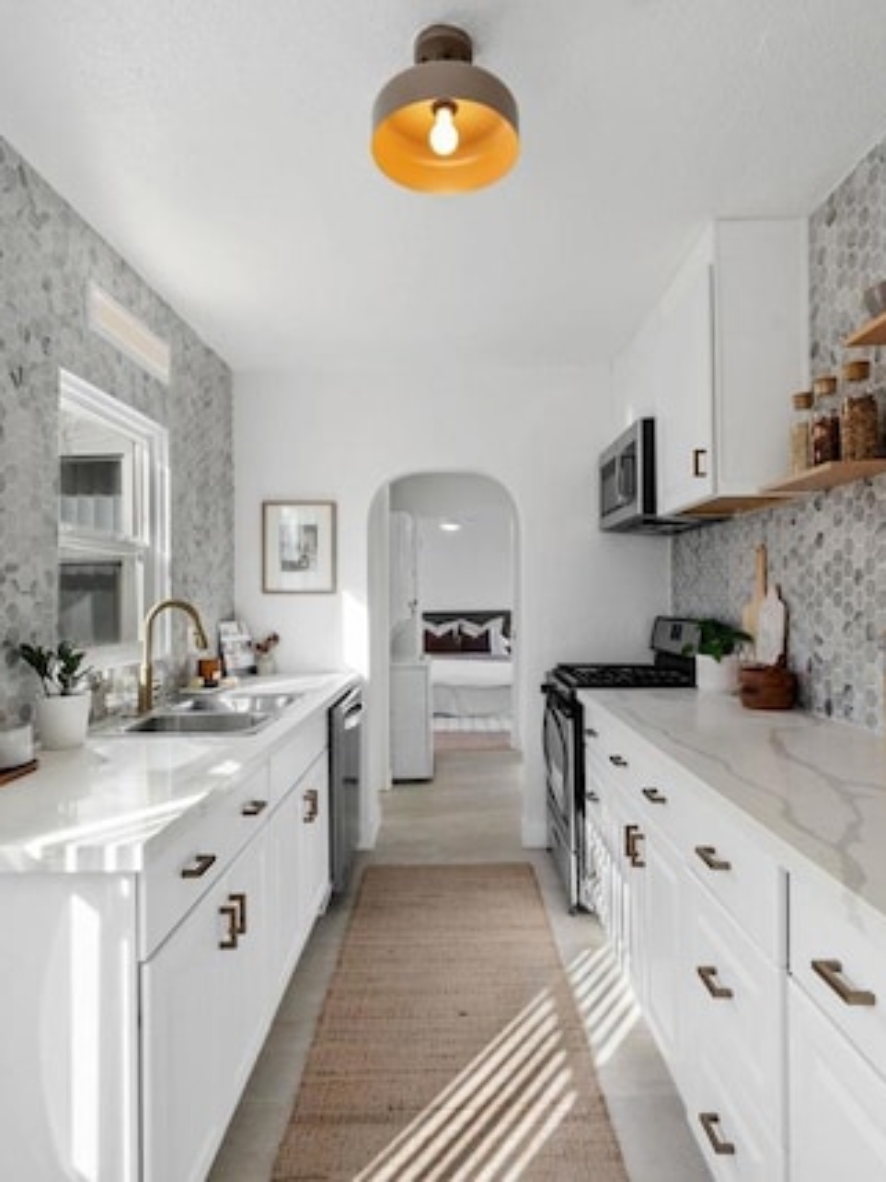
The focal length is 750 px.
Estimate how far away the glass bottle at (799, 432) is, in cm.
222.3
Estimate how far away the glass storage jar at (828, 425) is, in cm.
203.7
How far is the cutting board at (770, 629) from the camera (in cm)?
266.0
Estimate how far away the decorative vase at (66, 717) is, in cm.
198.8
